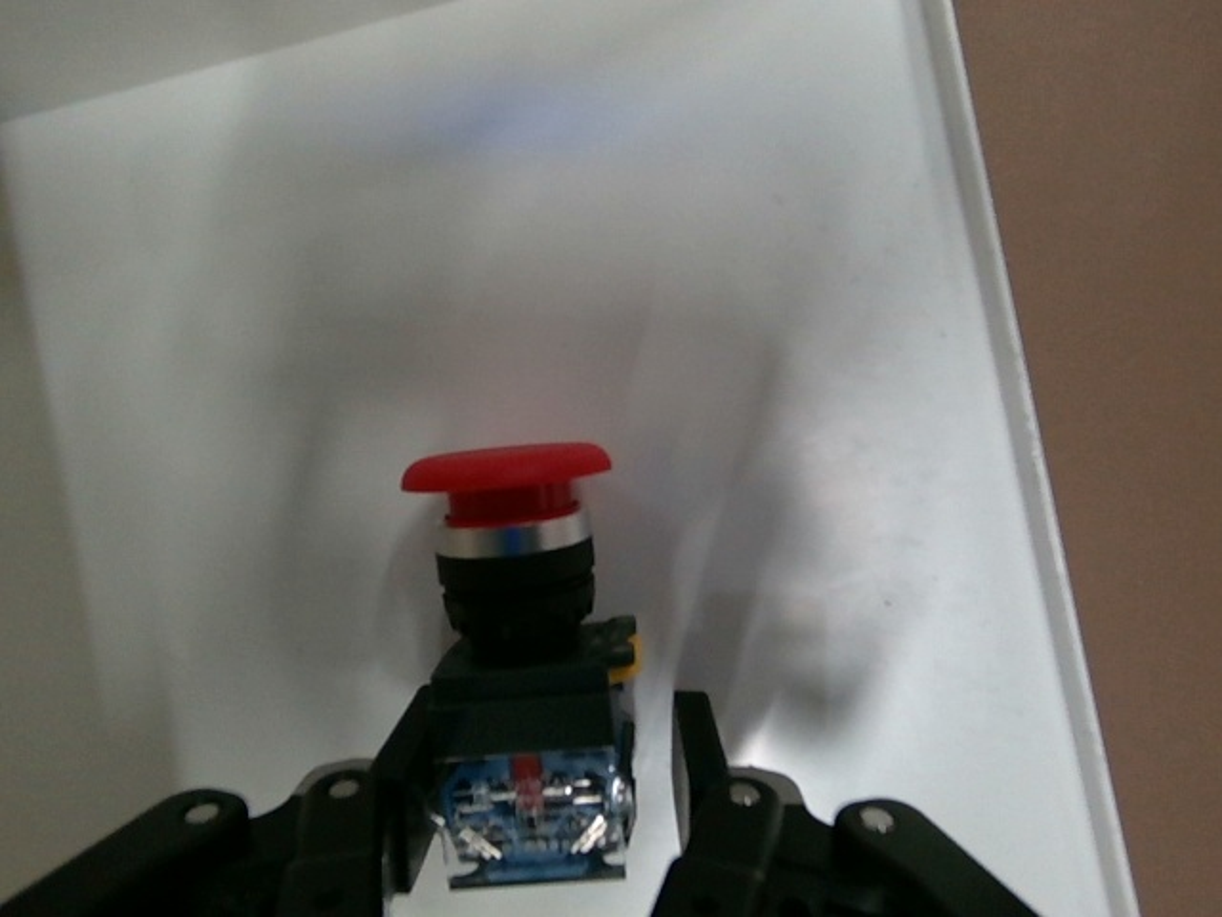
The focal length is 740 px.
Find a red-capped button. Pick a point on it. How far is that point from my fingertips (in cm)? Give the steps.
Where the fingertips would meet: pixel (567, 730), depth ≈ 16.4 cm
Red-capped button: pixel (510, 486), depth ≈ 13.4 cm
Ahead = object depth − fingertip depth = 13.4 − 16.4 = -3.0 cm
Right of the fingertips ≈ -0.8 cm
Down from the fingertips ≈ -5.5 cm
Total distance = √(ahead² + right² + down²) = √((-3.0)² + (-0.8)² + (-5.5)²) = 6.3 cm
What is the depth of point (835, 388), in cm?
15.6
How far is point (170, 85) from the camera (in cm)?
17.0
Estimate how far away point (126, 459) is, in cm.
17.2
